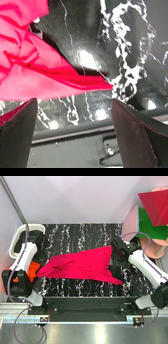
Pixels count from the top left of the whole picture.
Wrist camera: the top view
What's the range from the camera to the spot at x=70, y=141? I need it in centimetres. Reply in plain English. In this image, the depth of the spot at x=70, y=141 is roughly 37.9 cm.
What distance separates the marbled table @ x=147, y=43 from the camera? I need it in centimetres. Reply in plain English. The camera is separated from the marbled table @ x=147, y=43 by 28.1 cm.
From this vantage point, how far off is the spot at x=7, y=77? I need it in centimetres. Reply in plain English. By my estimate, the spot at x=7, y=77 is 26.3 cm from the camera.
